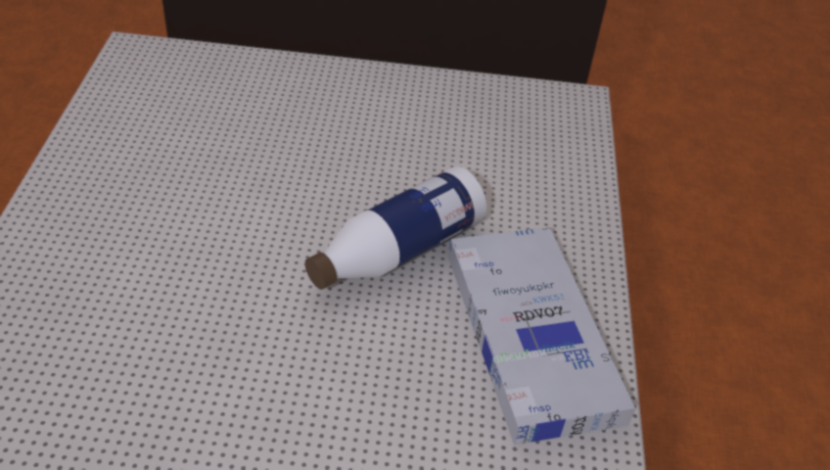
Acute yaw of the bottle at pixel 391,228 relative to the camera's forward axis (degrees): 47
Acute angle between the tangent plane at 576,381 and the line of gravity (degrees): 90
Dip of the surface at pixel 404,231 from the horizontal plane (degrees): 45
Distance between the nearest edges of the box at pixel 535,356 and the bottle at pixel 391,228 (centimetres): 0.5
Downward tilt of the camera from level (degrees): 45
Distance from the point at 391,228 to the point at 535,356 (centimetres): 16.6
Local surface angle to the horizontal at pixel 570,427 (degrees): 90
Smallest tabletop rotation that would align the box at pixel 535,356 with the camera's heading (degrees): 17
